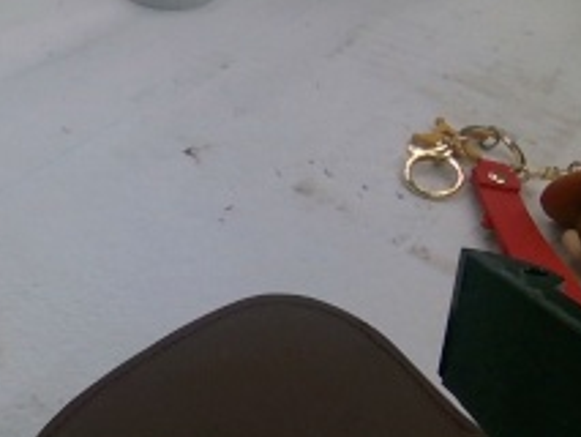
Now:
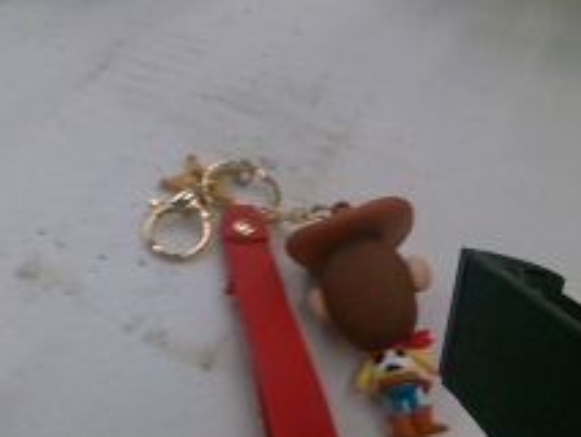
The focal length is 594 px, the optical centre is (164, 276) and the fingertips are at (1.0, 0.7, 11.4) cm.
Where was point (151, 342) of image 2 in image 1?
[416, 255]
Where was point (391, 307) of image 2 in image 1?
out of view
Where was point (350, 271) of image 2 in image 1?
out of view
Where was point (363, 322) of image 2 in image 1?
out of view
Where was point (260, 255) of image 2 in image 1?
[512, 201]
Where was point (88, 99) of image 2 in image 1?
[338, 67]
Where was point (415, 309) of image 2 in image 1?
out of view
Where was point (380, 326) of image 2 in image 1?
out of view
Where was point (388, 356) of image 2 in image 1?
out of view
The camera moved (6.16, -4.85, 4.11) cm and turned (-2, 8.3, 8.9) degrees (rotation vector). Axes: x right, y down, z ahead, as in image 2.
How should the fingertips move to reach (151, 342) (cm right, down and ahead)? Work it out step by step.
Match in image 1: (416, 255)
Lens distortion: small
Corrected for the turn = (416, 255) rotated by (2, -8.3, -8.9) degrees = (313, 205)
Parallax in x = 313 - 151 = 162 px
Pixels from centre = 313 - 164 = 149 px
Depth = (focal length · move right - pixels from centre · move ahead) / parallax = (594 · 6.16 - 149 · 4.11) / 162 = (3659.04 - 612.39) / 162 = 3046.65 / 162 = 18.8 cm
Right of the camera = (x - centre x) · depth / focal length = (151 - 164) · 18.8 / 594 = -0.4 cm
Down from the camera = (y - centre y) · depth / focal length = (342 - 276) · 18.8 / 594 = 2.1 cm
From the fingertips = (right, down, depth) - fingertips = (-0.4, 2.1, 18.8) - (1.0, 0.7, 11.4) = (-1.4, 1.4, 7.4) cm
If I closed now, would that point be between the fingertips? no
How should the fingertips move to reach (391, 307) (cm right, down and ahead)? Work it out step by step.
Match in image 1: out of view, so can't triangulate
Depth ≈ 16.9 cm
Right of the camera = (x - centre x) · depth / focal length = (391 - 164) · 16.9 / 594 = 6.5 cm
Down from the camera = (y - centre y) · depth / focal length = (307 - 276) · 16.9 / 594 = 0.9 cm
From the fingertips = (right, down, depth) - fingertips = (6.5, 0.9, 16.9) - (1.0, 0.7, 11.4) = (5.5, 0.2, 5.5) cm
If I closed now, would that point be between the fingertips? no
